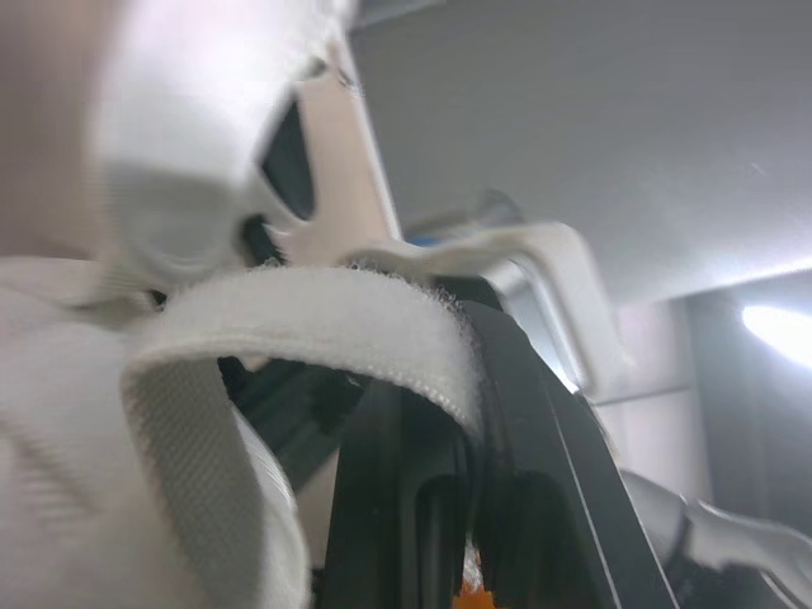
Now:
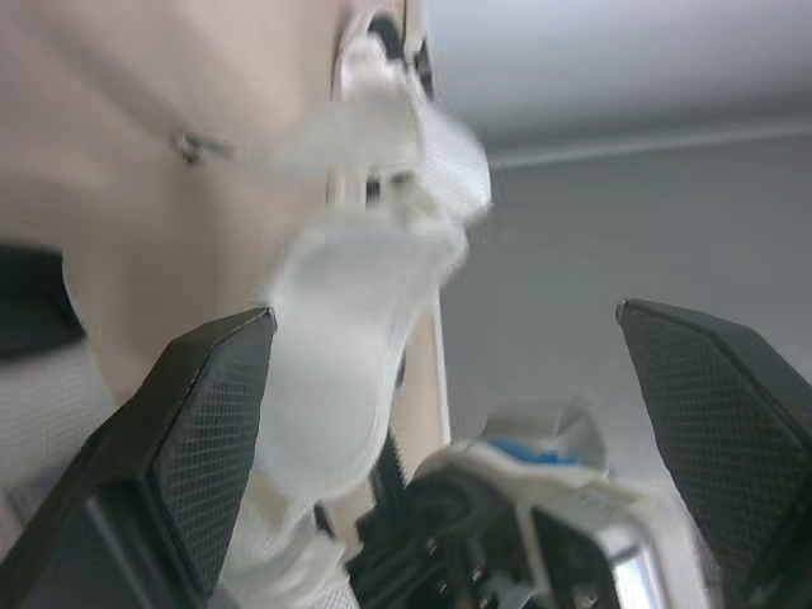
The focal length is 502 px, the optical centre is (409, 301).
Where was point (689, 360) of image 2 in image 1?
on the gripper
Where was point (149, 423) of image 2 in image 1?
on the gripper
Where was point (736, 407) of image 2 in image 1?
on the gripper
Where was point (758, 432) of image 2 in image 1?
on the gripper
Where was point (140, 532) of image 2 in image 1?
on the gripper
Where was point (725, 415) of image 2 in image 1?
on the gripper
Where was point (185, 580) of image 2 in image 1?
on the gripper
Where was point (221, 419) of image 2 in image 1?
on the gripper
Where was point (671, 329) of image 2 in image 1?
on the gripper
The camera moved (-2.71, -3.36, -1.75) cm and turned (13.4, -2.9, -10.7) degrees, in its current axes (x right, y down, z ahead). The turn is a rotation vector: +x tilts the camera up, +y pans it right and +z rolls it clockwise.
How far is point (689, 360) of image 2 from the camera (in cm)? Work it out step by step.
Match in image 1: it moves with the camera, so can't triangulate
Estimated depth ≈ 7.9 cm
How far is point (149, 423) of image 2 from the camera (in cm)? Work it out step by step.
Match in image 1: it moves with the camera, so can't triangulate
Estimated depth ≈ 6.2 cm
